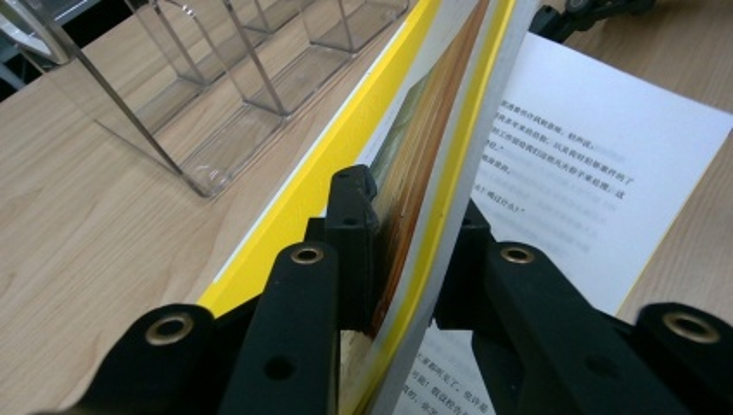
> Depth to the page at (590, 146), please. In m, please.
0.158
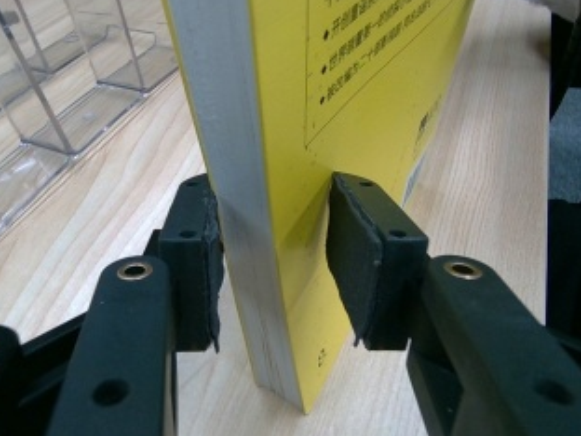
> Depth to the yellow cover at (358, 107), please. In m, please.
0.109
